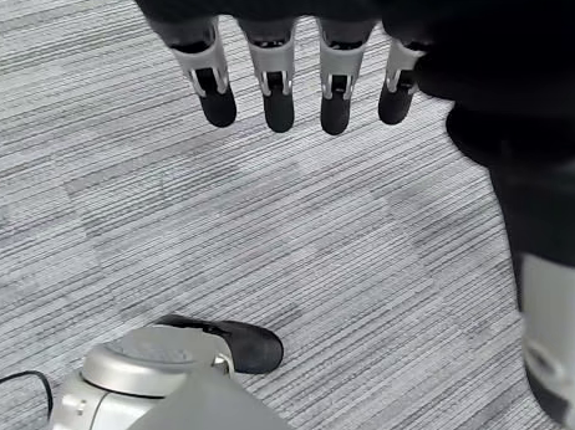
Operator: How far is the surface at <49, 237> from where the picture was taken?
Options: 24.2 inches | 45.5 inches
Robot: 24.2 inches
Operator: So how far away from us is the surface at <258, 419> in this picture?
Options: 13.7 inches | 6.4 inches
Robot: 6.4 inches
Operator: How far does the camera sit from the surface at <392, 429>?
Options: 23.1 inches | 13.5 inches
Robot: 23.1 inches
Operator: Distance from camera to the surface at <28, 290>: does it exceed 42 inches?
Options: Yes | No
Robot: No
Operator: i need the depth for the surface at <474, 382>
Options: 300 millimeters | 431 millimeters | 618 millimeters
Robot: 618 millimeters
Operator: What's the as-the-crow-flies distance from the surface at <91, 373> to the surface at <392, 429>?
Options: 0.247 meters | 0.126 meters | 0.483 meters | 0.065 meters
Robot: 0.483 meters
